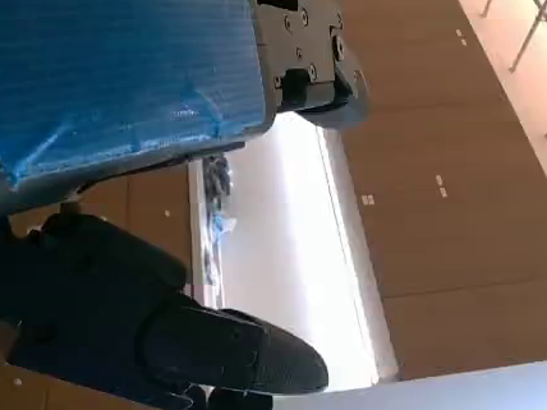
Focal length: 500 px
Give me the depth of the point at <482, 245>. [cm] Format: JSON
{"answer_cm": 193}
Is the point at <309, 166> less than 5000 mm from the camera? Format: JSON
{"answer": true}
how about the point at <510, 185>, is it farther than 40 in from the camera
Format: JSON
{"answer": true}
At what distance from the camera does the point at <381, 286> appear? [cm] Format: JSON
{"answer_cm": 185}
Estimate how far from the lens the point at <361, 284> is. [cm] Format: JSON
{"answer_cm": 200}
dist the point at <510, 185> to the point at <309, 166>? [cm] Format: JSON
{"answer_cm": 102}
